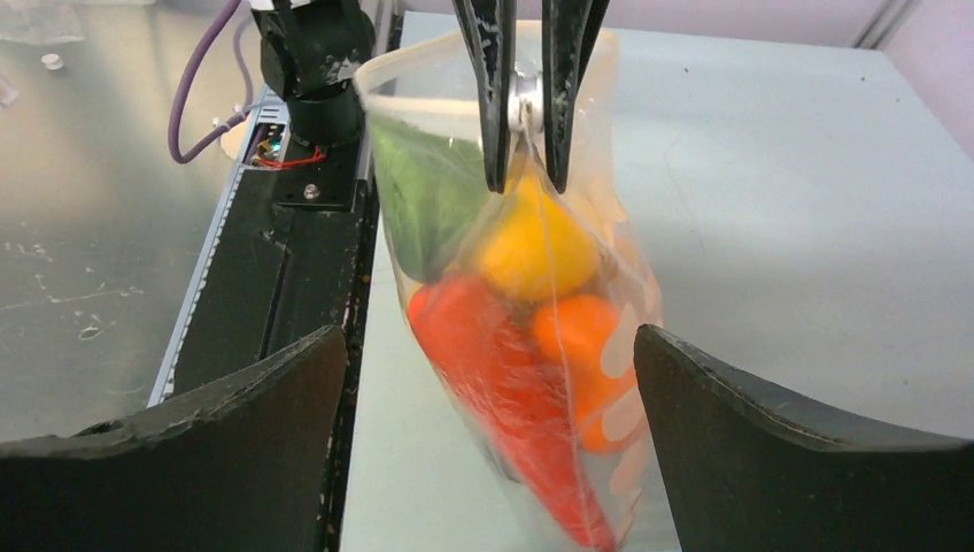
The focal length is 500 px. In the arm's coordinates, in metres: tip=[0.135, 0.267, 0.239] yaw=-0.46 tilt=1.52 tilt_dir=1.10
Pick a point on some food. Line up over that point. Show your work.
Food: pixel (492, 367)
Spot straight below the gripper: (454, 500)
Error right in the picture ≈ 0.006 m
Error up in the picture ≈ 0.014 m
Picture right, in the arm's axes = (cos(yaw), sin(yaw)) = (cos(-0.46), sin(-0.46)) = (0.896, -0.444)
Picture up, in the arm's axes = (-sin(yaw), cos(yaw)) = (0.444, 0.896)
Move = error right · picture right + error up · picture up = 0.006 · (0.896, -0.444) + 0.014 · (0.444, 0.896) = (0.012, 0.010) m
Goal = tip + move = (0.135, 0.267) + (0.012, 0.010) = (0.147, 0.277) m
Distance to move = √(0.012² + 0.010²) = 0.016 m
Lined up before moving (within 0.02 m)? 0.016 < 0.02, so yes
